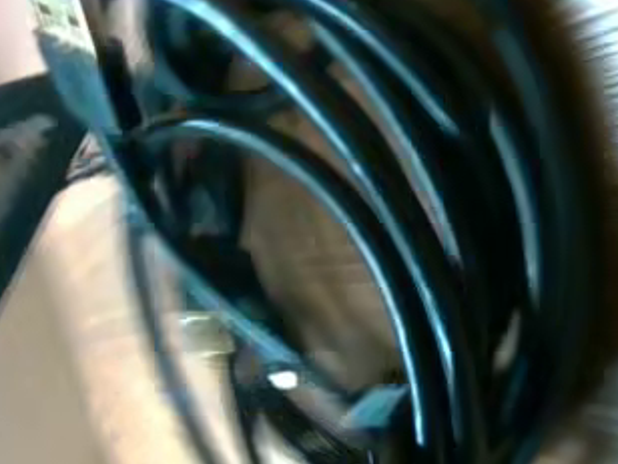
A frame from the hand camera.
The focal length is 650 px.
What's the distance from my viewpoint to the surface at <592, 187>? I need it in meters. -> 0.084 m
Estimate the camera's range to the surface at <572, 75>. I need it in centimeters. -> 8.3 cm
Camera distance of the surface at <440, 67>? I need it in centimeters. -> 9.7 cm
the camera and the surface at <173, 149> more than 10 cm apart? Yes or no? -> yes
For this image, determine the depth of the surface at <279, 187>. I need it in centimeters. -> 15.7 cm
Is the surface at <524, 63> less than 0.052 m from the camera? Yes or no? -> no
